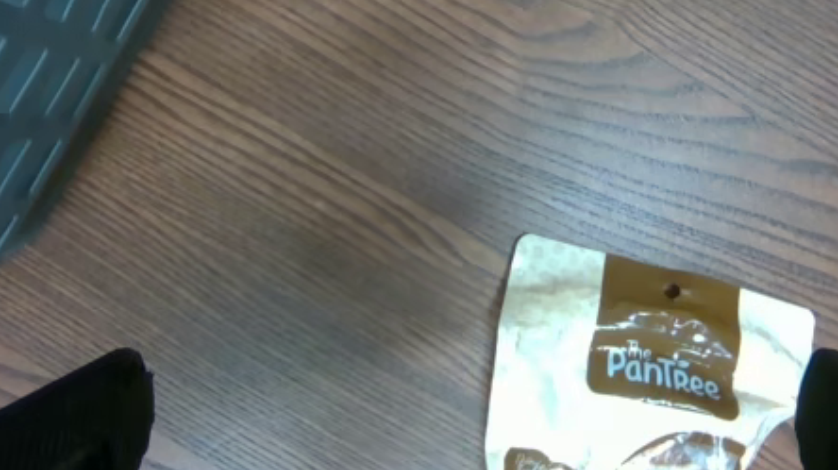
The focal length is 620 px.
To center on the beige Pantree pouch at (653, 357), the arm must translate right.
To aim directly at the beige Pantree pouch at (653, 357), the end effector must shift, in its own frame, down.
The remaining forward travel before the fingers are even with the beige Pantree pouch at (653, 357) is 14.4 centimetres.
